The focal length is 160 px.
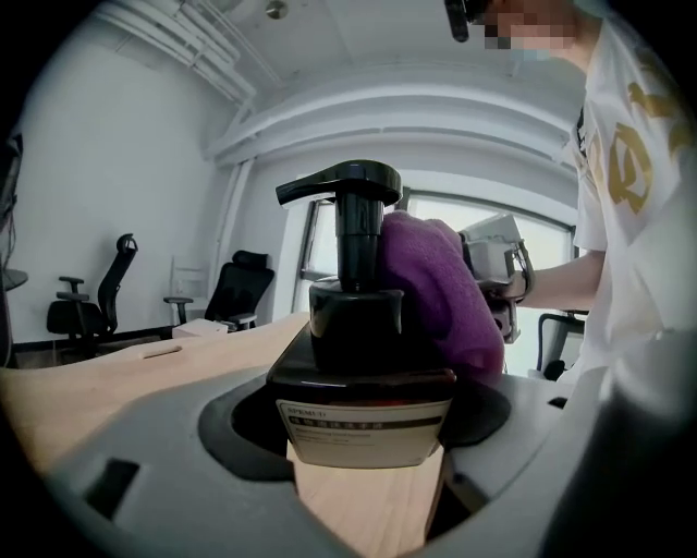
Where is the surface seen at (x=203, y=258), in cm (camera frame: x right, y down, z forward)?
(-171.6, -23.8, 147.5)

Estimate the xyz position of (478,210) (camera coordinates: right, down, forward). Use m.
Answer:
(1.038, -0.579, 1.133)

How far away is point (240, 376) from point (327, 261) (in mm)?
1364

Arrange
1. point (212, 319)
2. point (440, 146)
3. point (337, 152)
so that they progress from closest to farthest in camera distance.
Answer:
point (440, 146) < point (212, 319) < point (337, 152)

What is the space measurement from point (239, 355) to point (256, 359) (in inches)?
1.97

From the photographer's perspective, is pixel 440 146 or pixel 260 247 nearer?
pixel 440 146

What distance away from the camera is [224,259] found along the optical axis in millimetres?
1388

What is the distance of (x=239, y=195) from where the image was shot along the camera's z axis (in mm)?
1359

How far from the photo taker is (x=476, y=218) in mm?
1145

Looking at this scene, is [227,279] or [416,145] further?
[227,279]

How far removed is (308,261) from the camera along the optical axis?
1.626 meters

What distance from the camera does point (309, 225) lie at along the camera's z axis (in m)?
1.578

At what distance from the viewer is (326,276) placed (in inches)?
60.59

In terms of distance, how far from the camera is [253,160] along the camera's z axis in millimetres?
1348

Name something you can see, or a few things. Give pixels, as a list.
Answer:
- soap dispenser [362, 365]

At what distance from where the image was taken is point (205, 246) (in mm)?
1479

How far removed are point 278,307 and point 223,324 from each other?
50.9cm

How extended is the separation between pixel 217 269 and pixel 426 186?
2.098 metres
